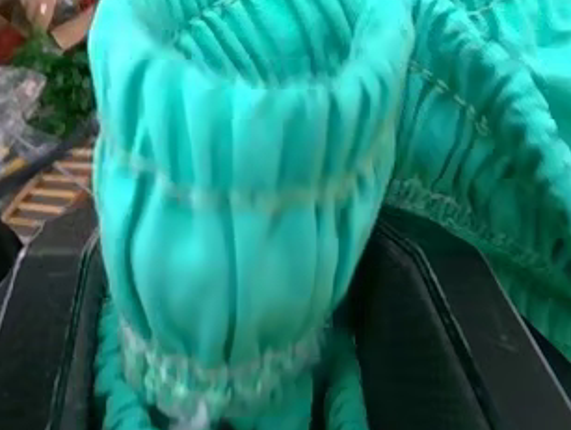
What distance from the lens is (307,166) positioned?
6.2 centimetres

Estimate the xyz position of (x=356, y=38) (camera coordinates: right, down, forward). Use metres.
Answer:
(0.007, -0.017, 0.072)

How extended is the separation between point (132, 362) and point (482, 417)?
0.098ft

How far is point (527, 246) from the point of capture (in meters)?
0.090

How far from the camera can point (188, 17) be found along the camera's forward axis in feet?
0.252

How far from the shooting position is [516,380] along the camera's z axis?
65 millimetres

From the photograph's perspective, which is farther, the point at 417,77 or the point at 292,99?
the point at 417,77

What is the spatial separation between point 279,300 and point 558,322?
43 millimetres

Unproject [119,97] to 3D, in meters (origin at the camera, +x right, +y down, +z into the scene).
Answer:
(-0.015, -0.010, 0.063)

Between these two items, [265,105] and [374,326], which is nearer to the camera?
[265,105]

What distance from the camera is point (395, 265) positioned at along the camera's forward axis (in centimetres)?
7.7

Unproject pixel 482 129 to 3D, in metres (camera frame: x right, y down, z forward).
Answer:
(0.022, -0.010, 0.086)

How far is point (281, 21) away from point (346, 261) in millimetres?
30

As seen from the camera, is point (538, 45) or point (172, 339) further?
point (538, 45)

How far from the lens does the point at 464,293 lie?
0.236 ft

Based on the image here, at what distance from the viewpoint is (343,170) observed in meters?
0.065

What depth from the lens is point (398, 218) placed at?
3.35 inches

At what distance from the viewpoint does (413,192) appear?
3.63 inches
